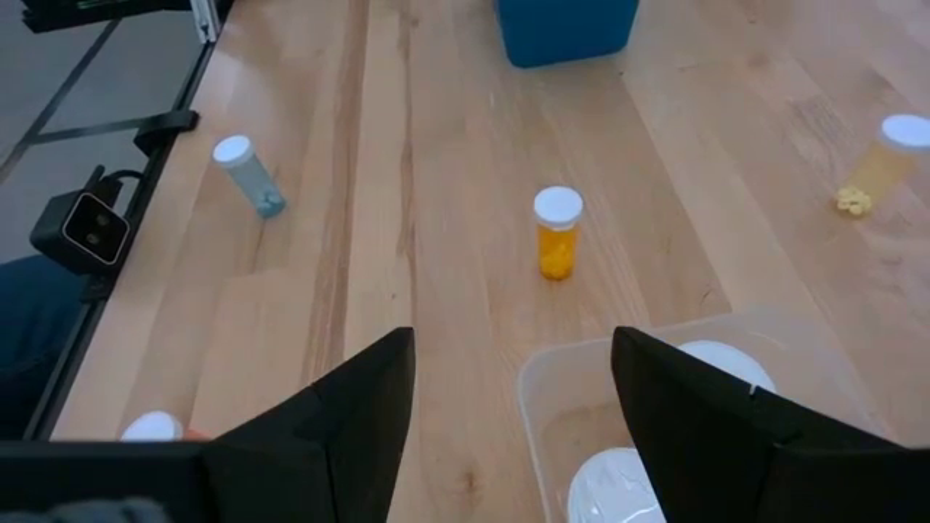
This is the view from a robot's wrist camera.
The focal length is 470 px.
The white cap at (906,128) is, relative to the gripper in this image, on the right.
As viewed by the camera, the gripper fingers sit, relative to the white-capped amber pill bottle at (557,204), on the left.
